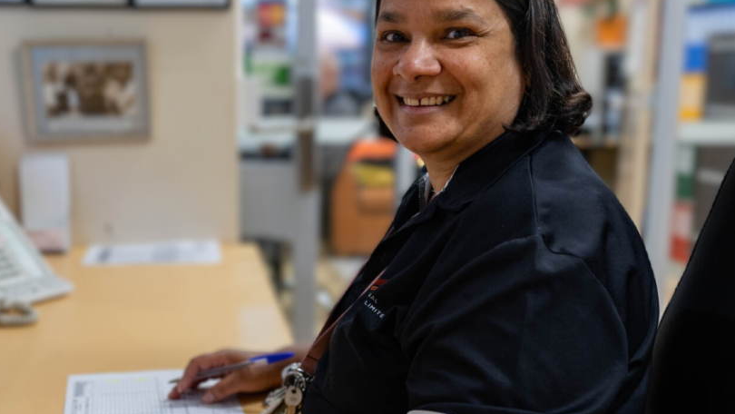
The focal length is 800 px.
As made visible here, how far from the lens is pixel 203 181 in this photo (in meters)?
2.24

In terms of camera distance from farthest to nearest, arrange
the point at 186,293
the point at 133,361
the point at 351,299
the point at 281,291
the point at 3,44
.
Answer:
the point at 281,291 > the point at 3,44 > the point at 186,293 > the point at 133,361 > the point at 351,299

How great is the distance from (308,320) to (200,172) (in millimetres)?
721

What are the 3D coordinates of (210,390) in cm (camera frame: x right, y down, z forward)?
(-23, 27, 117)

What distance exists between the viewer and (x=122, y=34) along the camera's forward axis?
2136mm

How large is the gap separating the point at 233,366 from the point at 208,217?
112 centimetres

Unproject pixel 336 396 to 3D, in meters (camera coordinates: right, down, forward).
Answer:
(-0.04, 0.23, 0.97)

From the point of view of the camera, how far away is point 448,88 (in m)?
0.96

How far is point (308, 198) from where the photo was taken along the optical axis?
253 cm

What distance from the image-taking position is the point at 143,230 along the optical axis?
224 cm

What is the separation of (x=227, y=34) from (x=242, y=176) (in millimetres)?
472

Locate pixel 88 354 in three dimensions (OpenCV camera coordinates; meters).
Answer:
(-0.48, 0.26, 1.39)

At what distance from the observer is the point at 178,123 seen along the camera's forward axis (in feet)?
7.22

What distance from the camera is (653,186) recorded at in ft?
10.3

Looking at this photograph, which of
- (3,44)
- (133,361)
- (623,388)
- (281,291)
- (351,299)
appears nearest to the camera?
(623,388)

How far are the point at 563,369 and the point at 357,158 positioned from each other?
2.90 metres

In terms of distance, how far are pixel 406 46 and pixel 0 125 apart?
1511 mm

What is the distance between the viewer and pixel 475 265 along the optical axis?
80 centimetres

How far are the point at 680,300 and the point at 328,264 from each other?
3.23 metres

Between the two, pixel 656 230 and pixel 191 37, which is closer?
pixel 191 37

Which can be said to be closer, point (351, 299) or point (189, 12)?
point (351, 299)

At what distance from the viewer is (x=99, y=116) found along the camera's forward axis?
216 centimetres

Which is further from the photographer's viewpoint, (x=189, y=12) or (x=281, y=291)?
(x=281, y=291)
